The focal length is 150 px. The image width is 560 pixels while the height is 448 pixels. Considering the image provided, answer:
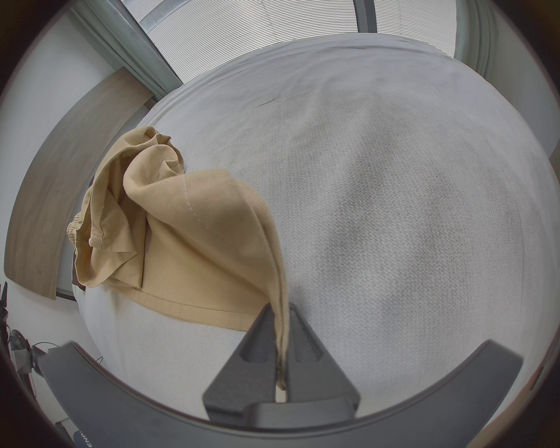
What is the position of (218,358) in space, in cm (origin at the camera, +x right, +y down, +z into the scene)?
(-4.4, 9.5, 8.1)

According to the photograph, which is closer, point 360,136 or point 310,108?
point 360,136

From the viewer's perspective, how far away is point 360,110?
0.12m

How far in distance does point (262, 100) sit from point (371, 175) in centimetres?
19.7

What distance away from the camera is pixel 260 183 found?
124 millimetres

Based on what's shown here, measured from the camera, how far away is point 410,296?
2.51 inches

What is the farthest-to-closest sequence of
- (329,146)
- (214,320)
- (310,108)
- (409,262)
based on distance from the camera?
(310,108), (329,146), (214,320), (409,262)

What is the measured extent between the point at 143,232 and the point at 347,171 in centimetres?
21.6

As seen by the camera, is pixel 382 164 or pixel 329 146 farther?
pixel 329 146

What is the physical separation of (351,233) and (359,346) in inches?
2.59

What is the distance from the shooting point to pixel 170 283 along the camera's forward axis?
11.4cm

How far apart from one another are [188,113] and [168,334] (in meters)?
0.43

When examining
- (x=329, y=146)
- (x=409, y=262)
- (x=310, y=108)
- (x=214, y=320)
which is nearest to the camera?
(x=409, y=262)

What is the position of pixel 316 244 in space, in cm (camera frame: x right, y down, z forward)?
(2.2, 1.2, 9.2)

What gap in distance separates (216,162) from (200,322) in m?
0.16

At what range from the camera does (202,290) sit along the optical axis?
4.03 inches

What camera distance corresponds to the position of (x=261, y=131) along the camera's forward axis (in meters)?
0.15

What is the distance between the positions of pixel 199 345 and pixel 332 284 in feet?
0.35

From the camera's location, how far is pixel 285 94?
17.4 centimetres

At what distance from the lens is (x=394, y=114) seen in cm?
10.8

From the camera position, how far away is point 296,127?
0.14 metres

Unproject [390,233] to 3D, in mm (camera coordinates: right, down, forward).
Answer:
(67, 6, 79)
